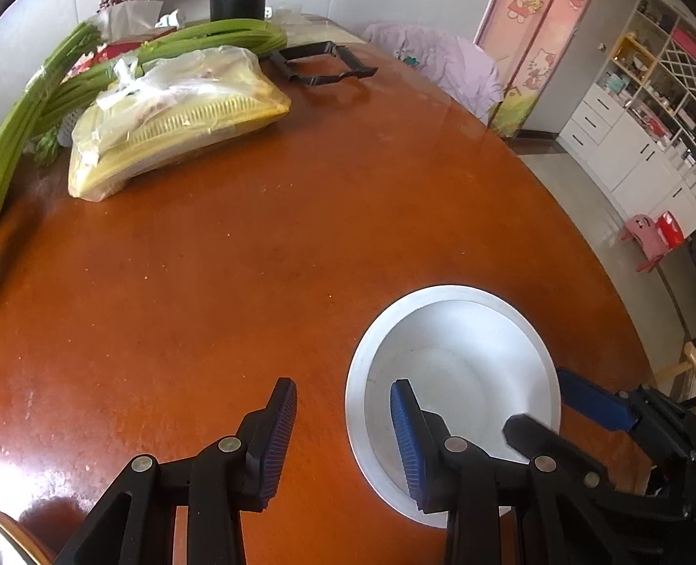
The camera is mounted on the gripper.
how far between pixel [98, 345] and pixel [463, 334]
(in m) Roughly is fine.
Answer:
0.22 meters
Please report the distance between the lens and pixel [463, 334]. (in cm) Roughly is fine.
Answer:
15 centimeters
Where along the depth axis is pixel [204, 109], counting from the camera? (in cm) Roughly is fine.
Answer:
20 centimeters
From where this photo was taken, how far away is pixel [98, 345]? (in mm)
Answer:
145 millimeters
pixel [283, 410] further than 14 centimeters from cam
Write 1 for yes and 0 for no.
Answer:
0
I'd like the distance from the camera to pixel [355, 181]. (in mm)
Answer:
242 millimeters
